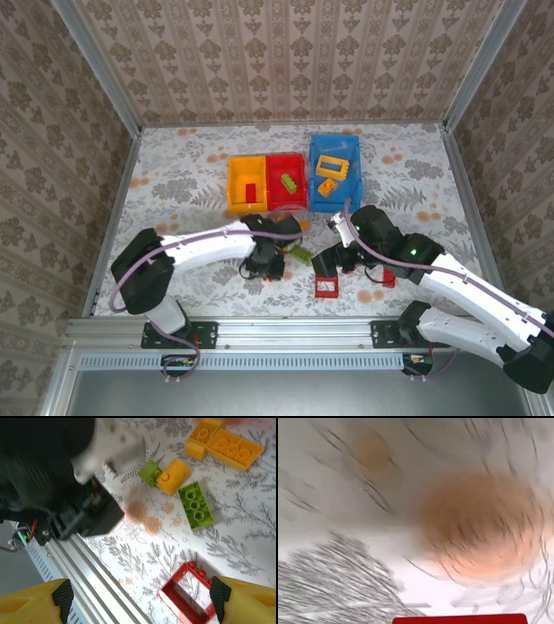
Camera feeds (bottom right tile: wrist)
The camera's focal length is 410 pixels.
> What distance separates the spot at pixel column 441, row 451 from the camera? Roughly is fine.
Its depth is about 12cm.
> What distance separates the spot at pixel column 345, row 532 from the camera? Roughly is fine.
Its depth is about 13cm.
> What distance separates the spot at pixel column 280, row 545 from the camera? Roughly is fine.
Its depth is about 13cm.
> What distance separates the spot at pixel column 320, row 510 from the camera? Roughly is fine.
Its depth is about 13cm.
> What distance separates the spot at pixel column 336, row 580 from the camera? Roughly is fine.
Its depth is about 14cm.
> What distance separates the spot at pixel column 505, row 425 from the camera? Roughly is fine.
Its depth is about 11cm.
